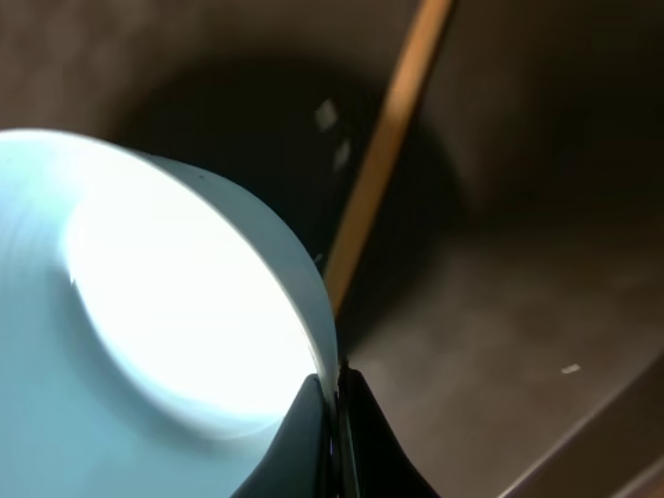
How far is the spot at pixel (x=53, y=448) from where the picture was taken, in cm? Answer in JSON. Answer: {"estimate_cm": 13.0}
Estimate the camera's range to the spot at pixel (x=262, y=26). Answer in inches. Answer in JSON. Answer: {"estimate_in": 4.5}
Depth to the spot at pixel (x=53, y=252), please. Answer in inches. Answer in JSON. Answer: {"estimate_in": 5.1}
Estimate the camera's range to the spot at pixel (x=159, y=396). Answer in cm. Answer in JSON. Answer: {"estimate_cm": 14.3}
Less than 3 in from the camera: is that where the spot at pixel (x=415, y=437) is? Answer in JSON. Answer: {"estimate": false}
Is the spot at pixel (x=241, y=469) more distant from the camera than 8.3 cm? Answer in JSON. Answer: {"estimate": true}
